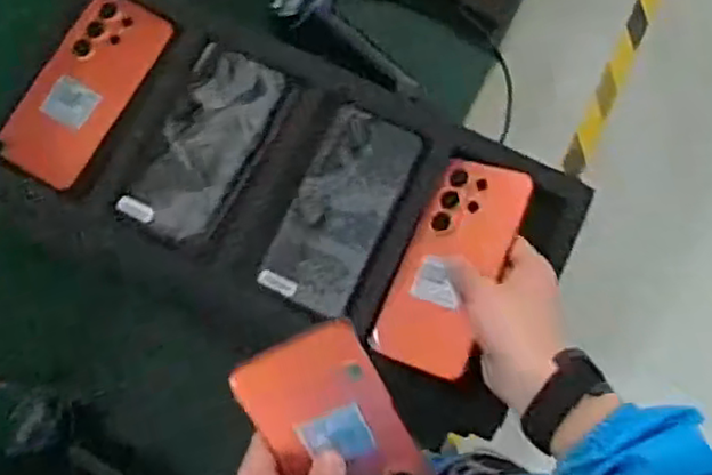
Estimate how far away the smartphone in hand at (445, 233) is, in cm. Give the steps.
Edge pixels: (491, 164), (413, 370)
Physical size ≈ 17.3 cm
Apparent size = √((491 - 413)² + (370 - 164)²) = 220 px
Focal length ≈ 790 px
Depth = focal length × physical size / apparent size = 790 × 17.3 / 220 = 62.1 cm
